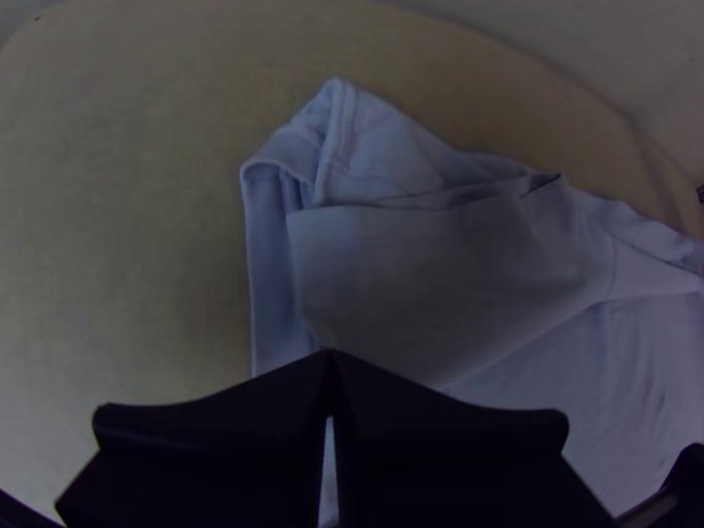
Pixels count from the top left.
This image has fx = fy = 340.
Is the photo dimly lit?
Yes, the photo is quite dark.
I want to know how far point <566, 366> is from the camera.
Around 175 millimeters
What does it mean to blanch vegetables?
Boil them briefly, then chill in ice water.
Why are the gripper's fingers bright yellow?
They aren't yellow; they're black.
Depth ordering question: the t-shirt near <461, 274> in front of point <108, 381> relative to the camera? Return a boolean.
False
How far is point <115, 53> from point <108, 381>?
Around 217 millimeters
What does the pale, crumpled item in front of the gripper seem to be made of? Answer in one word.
Fabric
How far is point <305, 154> to the t-shirt near <461, 274>?
Around 94 millimeters
